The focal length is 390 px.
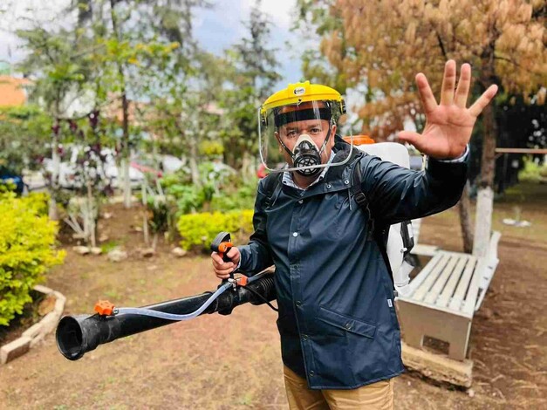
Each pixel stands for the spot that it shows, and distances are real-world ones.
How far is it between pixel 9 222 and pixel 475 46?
5.17 meters

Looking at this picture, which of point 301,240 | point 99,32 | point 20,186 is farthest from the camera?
point 20,186

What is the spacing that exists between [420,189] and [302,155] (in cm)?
49

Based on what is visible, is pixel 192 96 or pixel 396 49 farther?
pixel 192 96

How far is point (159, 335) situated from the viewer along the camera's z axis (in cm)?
386

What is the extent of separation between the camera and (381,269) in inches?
60.4

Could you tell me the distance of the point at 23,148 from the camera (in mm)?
7582

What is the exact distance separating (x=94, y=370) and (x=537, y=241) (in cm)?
834

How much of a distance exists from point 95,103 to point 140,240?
2.50 meters

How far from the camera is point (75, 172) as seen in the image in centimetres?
627

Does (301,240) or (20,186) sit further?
(20,186)

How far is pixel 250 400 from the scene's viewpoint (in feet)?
9.68

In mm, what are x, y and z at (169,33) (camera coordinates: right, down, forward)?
(-2608, -4306, 9875)

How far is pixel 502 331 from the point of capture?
13.2 feet

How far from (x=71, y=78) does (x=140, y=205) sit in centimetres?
353

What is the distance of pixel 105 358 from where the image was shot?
343cm

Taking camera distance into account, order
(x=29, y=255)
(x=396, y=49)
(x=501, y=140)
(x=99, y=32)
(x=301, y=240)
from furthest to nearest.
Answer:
(x=501, y=140)
(x=99, y=32)
(x=396, y=49)
(x=29, y=255)
(x=301, y=240)

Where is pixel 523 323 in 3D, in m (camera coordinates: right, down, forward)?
(2.65, 1.25, 4.17)

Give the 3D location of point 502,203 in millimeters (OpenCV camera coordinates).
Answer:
(7913, -45, 13609)

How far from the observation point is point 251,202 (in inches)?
307

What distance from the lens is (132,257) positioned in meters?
6.08

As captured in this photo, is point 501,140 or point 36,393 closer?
point 36,393

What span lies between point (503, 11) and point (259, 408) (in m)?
4.25
